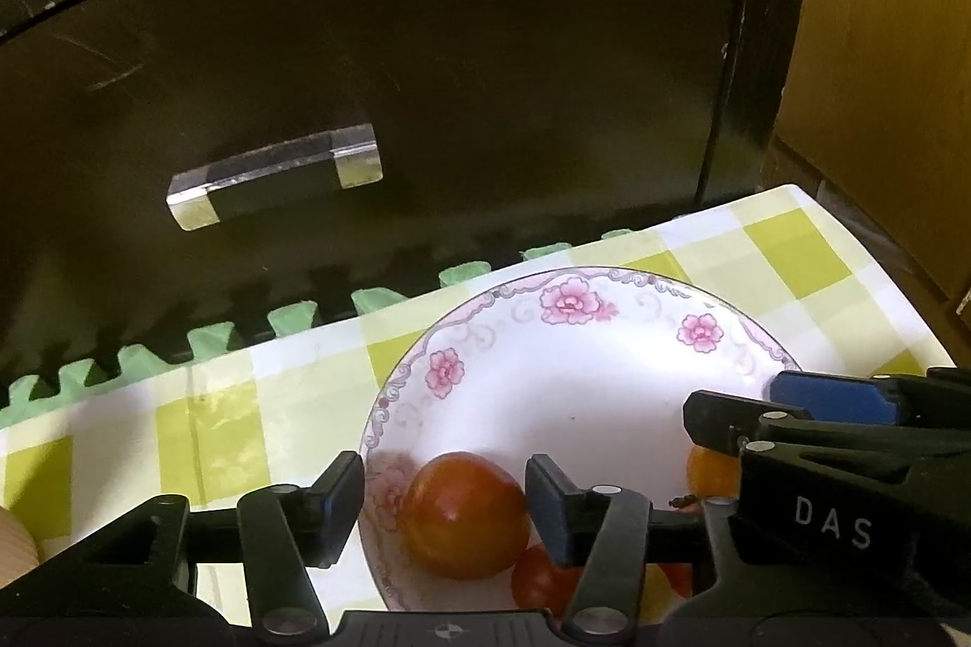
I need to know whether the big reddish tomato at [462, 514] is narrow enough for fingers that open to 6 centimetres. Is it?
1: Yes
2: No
1
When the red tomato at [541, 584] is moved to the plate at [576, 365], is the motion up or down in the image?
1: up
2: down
1
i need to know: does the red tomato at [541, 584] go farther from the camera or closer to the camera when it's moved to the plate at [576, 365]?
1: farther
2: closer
1
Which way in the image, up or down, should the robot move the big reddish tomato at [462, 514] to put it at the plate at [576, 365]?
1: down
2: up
2
